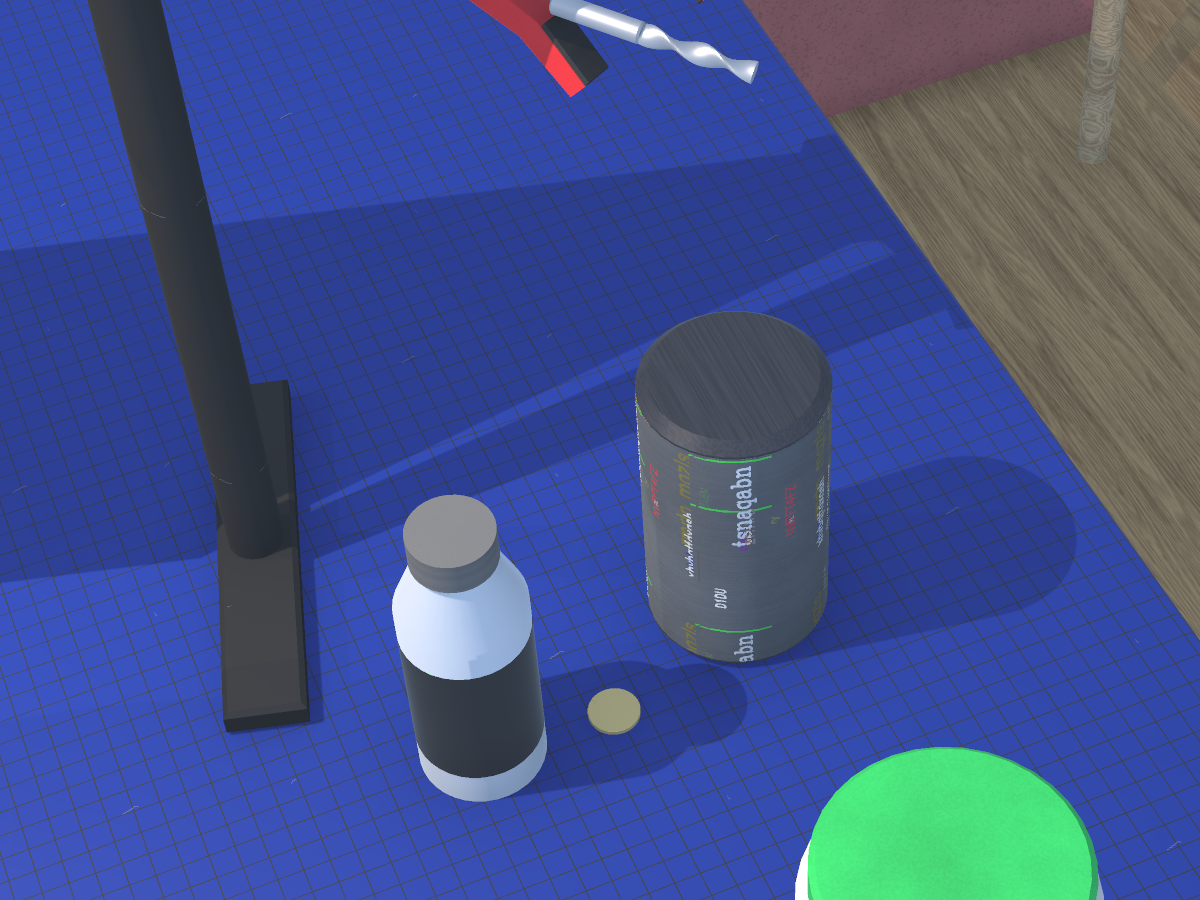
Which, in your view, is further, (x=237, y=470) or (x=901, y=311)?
(x=901, y=311)

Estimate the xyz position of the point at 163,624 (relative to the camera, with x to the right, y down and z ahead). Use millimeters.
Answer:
(-162, 65, 953)

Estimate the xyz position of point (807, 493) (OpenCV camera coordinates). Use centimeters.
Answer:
(7.0, 1.5, 86.7)

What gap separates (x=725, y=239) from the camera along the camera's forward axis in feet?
3.508

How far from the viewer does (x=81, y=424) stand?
102.1 centimetres

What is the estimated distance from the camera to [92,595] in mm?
964

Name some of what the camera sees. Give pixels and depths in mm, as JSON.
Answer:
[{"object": "coin", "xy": [614, 711], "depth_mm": 915}]

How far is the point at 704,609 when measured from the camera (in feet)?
2.963

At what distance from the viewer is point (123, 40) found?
0.766m

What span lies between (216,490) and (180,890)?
146 mm

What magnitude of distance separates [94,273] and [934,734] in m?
0.410

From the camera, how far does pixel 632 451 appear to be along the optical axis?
0.996 meters

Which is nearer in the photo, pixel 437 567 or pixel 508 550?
pixel 437 567

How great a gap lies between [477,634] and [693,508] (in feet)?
0.289

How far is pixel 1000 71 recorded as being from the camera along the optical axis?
2.419 m

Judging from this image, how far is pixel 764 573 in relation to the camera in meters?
0.886

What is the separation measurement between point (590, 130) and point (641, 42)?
28.4 cm

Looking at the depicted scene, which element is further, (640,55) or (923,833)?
(640,55)
